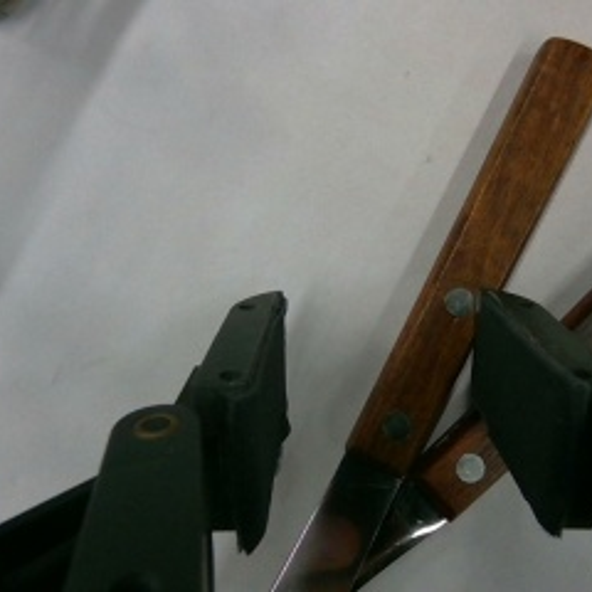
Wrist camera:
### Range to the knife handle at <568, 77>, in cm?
About 11.1 centimetres from the camera.

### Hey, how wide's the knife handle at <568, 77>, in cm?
I'd put it at 1.4 centimetres.

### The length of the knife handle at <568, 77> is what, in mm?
My estimate is 96 millimetres.

